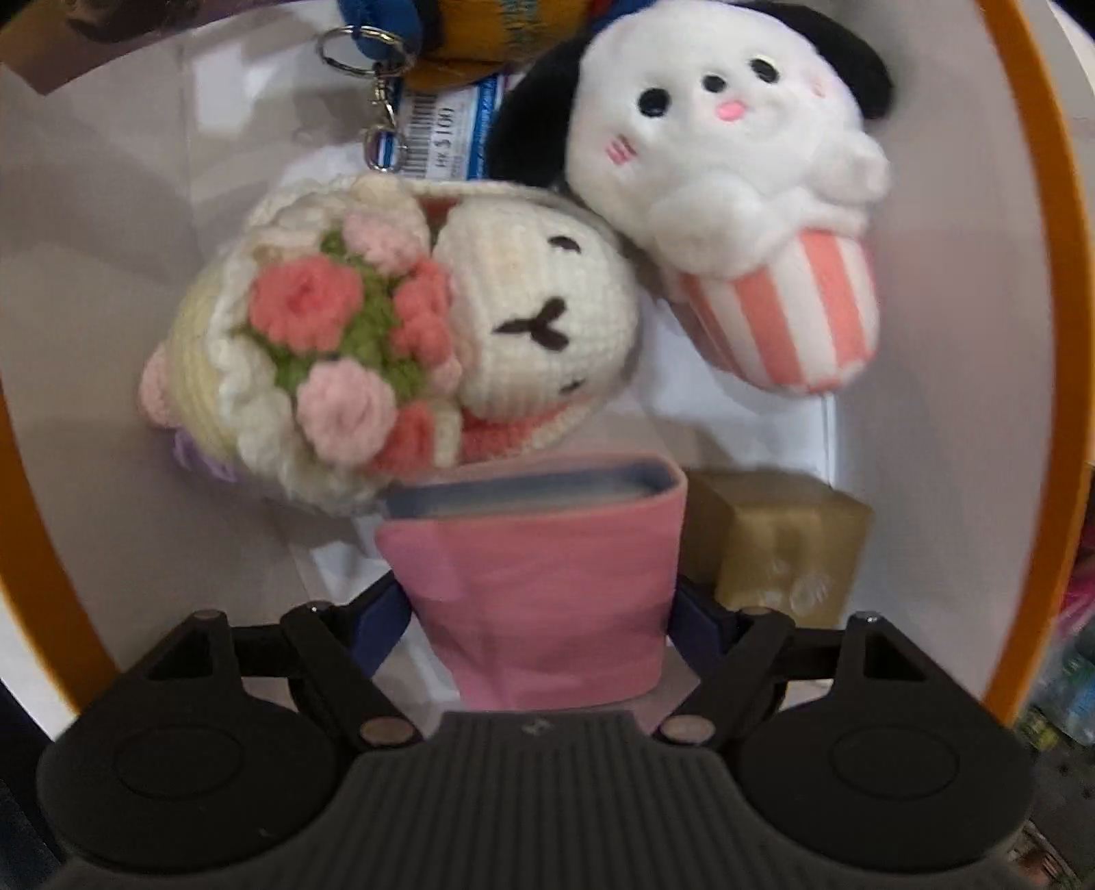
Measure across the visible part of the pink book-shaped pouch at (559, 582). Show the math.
Actual span ≈ 6.2 cm
Opposite edges: (406, 593), (677, 574)
Apparent span = √((677 − 406)² + (593 − 574)²) = 272 px
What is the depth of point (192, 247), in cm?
13.4
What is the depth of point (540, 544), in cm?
10.0
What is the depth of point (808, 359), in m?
0.11
